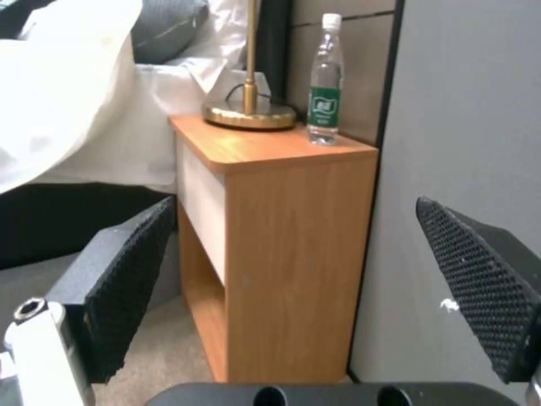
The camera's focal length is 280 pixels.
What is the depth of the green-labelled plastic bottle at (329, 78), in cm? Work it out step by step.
Physical span ≈ 5.7 cm
Edge pixels: (311, 77), (343, 80)
Apparent span = sqrt((343 - 311)^2 + (80 - 77)^2) = 32 px
Distance from the camera = focal length * physical span / apparent span = 280 * 5.7 / 32 = 49.9 cm
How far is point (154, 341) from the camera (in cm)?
78.8
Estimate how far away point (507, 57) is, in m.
0.330
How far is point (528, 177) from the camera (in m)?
0.329
